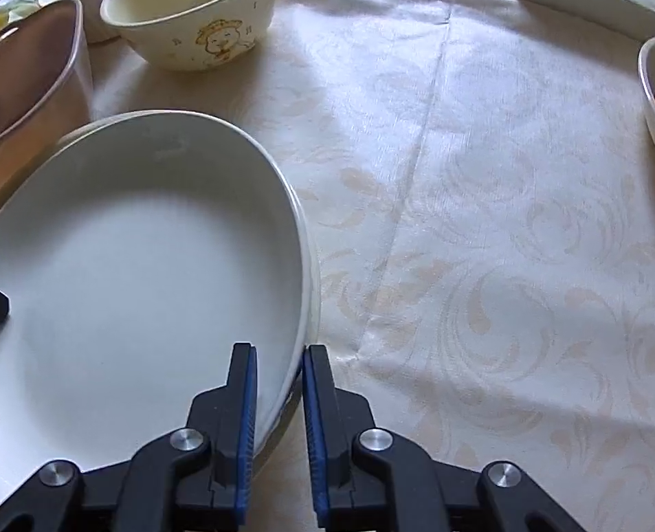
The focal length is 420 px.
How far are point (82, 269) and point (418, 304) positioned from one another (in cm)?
14.4

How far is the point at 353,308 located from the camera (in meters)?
0.171

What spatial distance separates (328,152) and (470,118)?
0.259 ft

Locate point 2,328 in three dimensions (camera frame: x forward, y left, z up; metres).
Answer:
(0.153, 0.150, -0.031)

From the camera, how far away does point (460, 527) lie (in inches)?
2.66

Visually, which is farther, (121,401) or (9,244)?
(9,244)

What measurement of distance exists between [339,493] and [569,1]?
0.318 m

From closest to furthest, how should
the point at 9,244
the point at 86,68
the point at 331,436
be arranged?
the point at 331,436 < the point at 9,244 < the point at 86,68

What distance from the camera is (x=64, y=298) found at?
6.23 inches

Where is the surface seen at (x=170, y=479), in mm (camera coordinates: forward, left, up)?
(64, 27, -38)

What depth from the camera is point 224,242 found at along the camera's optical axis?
0.150m

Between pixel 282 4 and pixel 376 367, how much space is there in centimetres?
25.0

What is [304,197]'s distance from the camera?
0.636 feet

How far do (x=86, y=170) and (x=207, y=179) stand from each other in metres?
0.068

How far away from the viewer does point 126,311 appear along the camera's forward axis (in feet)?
0.497

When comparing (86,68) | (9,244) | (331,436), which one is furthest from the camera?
(86,68)

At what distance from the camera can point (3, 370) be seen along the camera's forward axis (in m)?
0.144

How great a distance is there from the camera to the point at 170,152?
0.535ft

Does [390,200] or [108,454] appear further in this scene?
[390,200]

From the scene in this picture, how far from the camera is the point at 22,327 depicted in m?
0.154

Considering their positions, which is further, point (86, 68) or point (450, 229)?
point (86, 68)

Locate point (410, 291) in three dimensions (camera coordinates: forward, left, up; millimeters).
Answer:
(172, -34, -11)

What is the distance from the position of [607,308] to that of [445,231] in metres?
0.085
